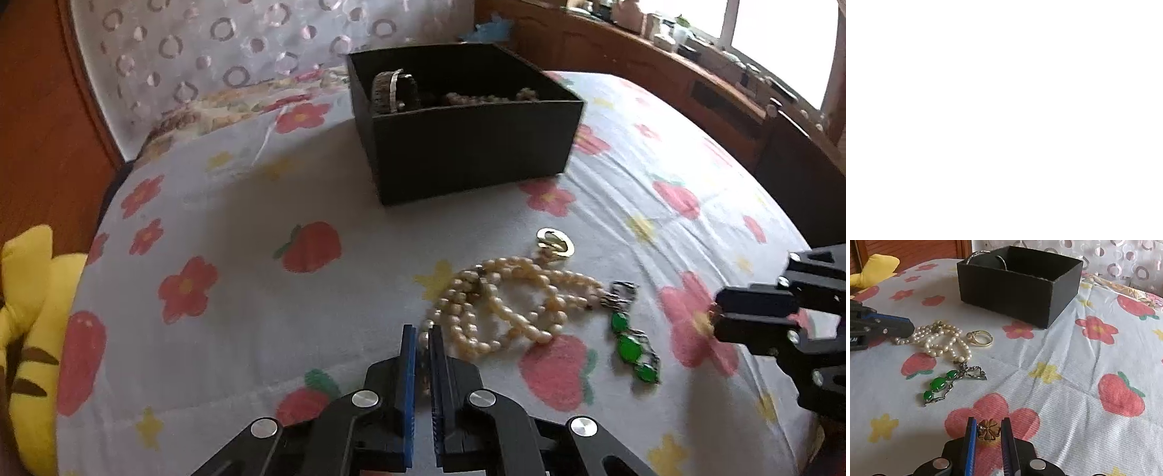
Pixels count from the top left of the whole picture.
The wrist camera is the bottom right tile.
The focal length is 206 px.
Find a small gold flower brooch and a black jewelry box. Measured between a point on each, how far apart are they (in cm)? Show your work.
Small gold flower brooch: pixel (989, 427), depth ≈ 12.6 cm
Black jewelry box: pixel (1018, 281), depth ≈ 19.7 cm
Offset in the image plane ≈ 13.2 cm
Depth offset = 19.7 - 12.6 = 7.1 cm
Distance = √(offset in the image plane² + depth offset²) = √(13.2² + 7.1²) = 15.0 cm
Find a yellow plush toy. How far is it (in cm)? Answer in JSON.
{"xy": [870, 271], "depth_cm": 55.5}
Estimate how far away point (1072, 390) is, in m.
0.16
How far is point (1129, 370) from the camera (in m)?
0.17
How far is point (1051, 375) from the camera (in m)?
0.17
